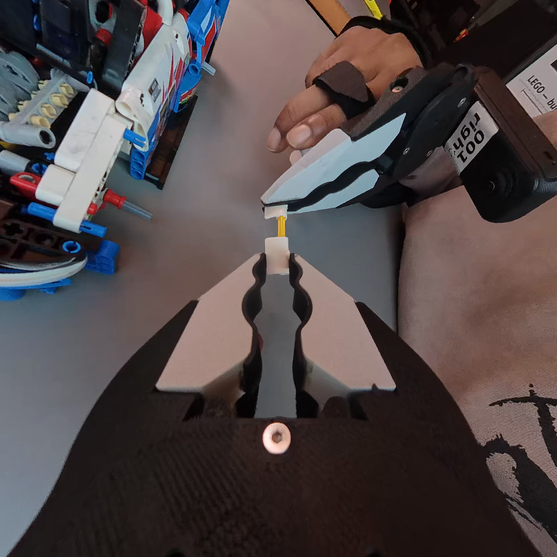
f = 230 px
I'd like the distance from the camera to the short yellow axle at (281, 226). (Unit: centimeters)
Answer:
around 15.6 centimeters
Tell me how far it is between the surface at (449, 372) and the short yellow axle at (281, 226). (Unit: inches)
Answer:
around 7.4 inches
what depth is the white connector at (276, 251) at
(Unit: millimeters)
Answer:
around 152 millimeters
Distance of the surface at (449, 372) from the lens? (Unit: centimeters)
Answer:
around 20.0 centimeters
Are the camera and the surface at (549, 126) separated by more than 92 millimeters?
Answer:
yep
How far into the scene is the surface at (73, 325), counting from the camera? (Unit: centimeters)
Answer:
around 10.8 centimeters
